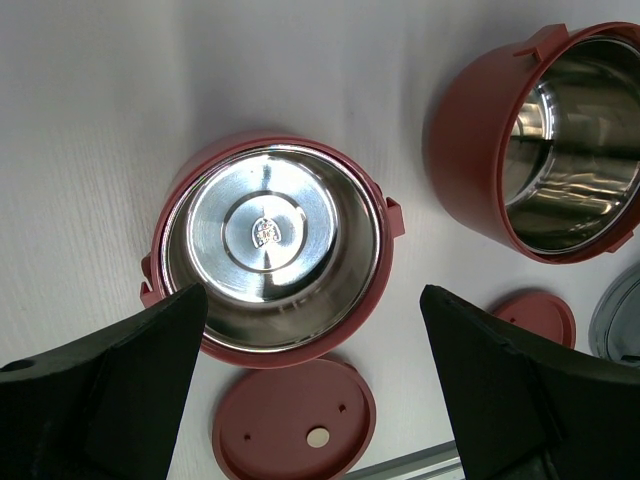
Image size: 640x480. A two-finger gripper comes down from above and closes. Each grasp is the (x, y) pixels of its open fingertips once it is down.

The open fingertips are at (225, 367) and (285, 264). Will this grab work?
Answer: Yes

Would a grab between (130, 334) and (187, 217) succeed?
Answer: No

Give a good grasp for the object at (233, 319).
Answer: [[244, 241], [313, 135]]

